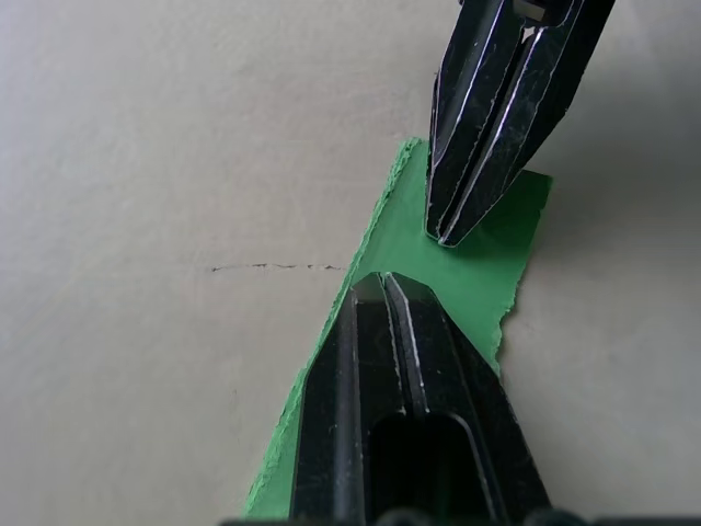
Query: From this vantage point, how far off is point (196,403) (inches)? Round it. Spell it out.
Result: Four inches
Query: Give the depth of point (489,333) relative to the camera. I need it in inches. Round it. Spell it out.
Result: Four inches
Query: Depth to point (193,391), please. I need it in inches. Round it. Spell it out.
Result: Four inches
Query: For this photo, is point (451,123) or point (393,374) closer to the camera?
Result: Point (393,374)
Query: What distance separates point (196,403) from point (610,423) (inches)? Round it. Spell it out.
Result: Four inches
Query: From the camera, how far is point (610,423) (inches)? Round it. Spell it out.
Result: Four inches
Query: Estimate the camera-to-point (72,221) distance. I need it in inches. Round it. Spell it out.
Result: Four inches
